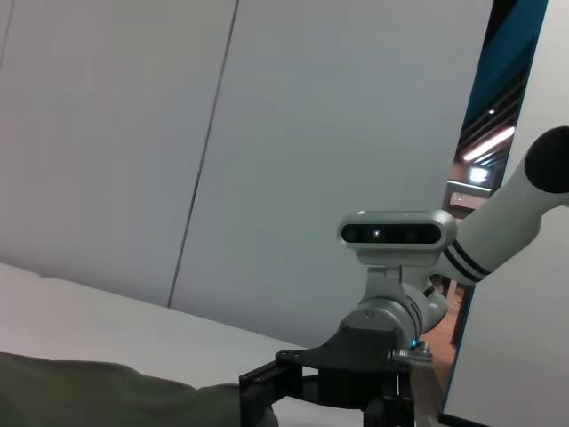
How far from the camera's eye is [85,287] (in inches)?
34.20

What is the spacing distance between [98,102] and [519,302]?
1.424 meters

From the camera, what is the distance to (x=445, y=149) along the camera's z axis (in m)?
0.820

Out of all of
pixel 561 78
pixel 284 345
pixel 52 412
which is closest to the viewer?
pixel 52 412

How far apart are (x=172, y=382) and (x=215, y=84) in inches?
21.54

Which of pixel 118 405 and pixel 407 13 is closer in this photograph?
pixel 118 405

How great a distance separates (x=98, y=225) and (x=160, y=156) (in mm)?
155

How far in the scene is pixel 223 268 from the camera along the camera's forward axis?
2.843 feet

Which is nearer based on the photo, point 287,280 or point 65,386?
point 65,386

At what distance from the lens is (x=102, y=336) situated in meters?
0.651

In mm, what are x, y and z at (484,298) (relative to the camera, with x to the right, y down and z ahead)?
(659, 262, 1751)

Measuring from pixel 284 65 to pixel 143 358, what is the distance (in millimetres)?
492

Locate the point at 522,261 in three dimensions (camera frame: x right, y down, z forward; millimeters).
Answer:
(770, 143, 1726)

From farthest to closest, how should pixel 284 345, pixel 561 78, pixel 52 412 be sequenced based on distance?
pixel 561 78 → pixel 284 345 → pixel 52 412

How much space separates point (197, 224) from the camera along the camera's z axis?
87.2 centimetres

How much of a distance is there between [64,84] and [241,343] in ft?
1.691

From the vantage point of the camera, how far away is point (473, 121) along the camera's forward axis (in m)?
3.483

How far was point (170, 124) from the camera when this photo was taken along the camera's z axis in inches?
34.48

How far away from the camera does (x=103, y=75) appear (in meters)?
0.890

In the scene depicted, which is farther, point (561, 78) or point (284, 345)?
point (561, 78)

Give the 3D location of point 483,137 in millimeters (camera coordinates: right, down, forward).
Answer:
(1313, -510, 3503)

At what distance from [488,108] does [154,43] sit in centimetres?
286.8

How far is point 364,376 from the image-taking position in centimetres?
31.8
